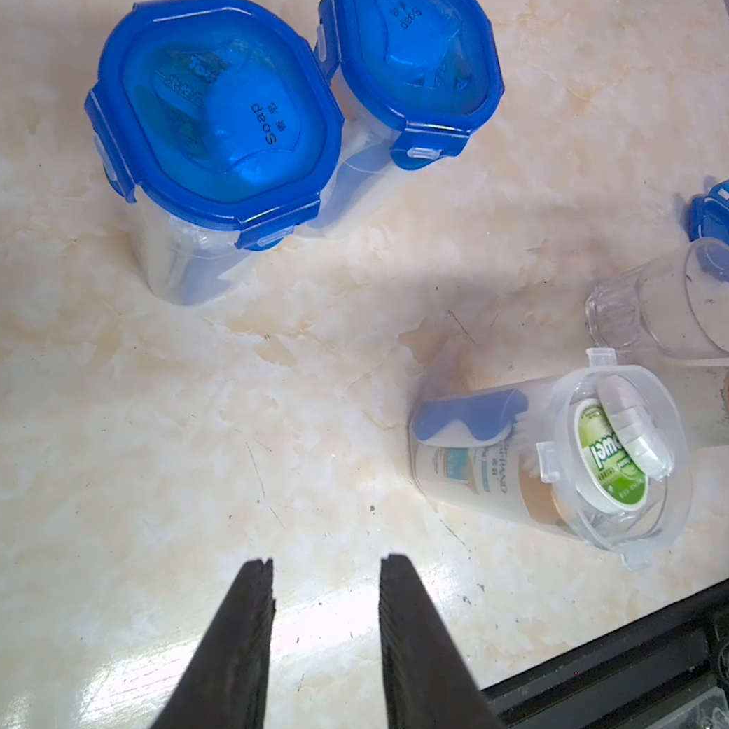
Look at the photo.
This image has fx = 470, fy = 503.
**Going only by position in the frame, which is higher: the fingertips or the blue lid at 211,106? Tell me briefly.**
In the frame, the blue lid at 211,106 appears higher than the fingertips.

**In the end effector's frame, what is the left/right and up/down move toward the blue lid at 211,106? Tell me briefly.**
Move the gripper 38 mm left and 77 mm up.

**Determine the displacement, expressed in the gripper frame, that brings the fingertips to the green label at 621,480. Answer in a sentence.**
The gripper should go 127 mm right, 59 mm down and 87 mm forward.

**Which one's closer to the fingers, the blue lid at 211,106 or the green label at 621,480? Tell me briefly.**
The blue lid is nearer.

